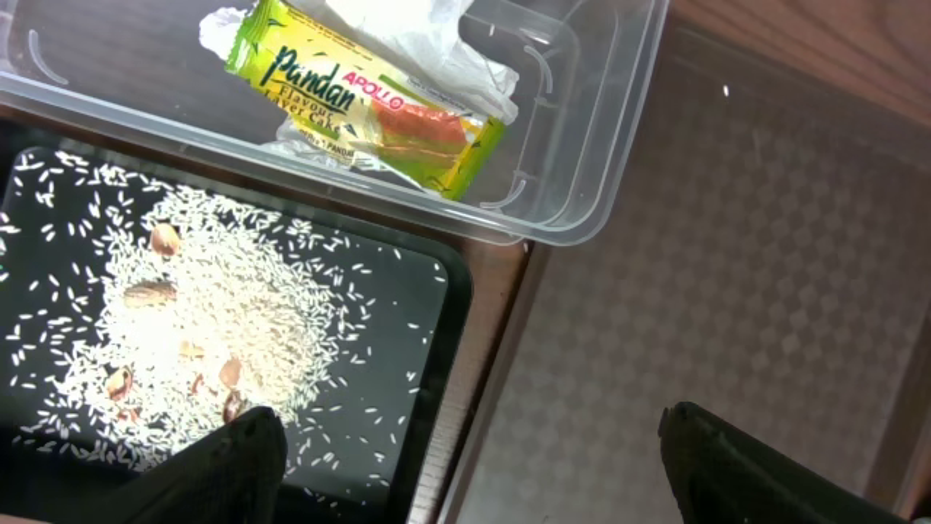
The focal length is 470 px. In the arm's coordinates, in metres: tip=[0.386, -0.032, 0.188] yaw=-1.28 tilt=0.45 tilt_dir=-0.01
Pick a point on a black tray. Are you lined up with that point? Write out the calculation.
Black tray: pixel (47, 481)
Going straight down, the gripper lands at: (421, 309)
Gap right in the picture: about -0.212 m
Gap up in the picture: about -0.098 m
Picture right, in the arm's axes = (cos(yaw), sin(yaw)) = (cos(-1.28), sin(-1.28)) = (0.287, -0.958)
Picture up, in the arm's axes = (-sin(yaw), cos(yaw)) = (0.958, 0.287)
Move = gap right * picture right + gap up * picture up = -0.212 * (0.287, -0.958) + (-0.098) * (0.958, 0.287) = (-0.155, 0.175) m
Goal = tip + move = (0.386, -0.032) + (-0.155, 0.175) = (0.231, 0.143) m
Length of the move = sqrt((-0.155)^2 + 0.175^2) = 0.234 m
Lined up (within 0.02 m)? 0.234 >= 0.02, so no
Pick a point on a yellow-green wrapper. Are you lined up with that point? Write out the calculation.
Yellow-green wrapper: pixel (364, 109)
Going straight down, the gripper lands at: (421, 309)
Gap right in the picture: about -0.033 m
Gap up in the picture: about 0.109 m
Picture right, in the arm's axes = (cos(yaw), sin(yaw)) = (cos(-1.28), sin(-1.28)) = (0.287, -0.958)
Picture up, in the arm's axes = (-sin(yaw), cos(yaw)) = (0.958, 0.287)
Move = gap right * picture right + gap up * picture up = -0.033 * (0.287, -0.958) + 0.109 * (0.958, 0.287) = (0.095, 0.063) m
Goal = tip + move = (0.386, -0.032) + (0.095, 0.063) = (0.481, 0.031) m
Length of the move = sqrt(0.095^2 + 0.063^2) = 0.114 m
Lined up (within 0.02 m)? 0.114 >= 0.02, so no
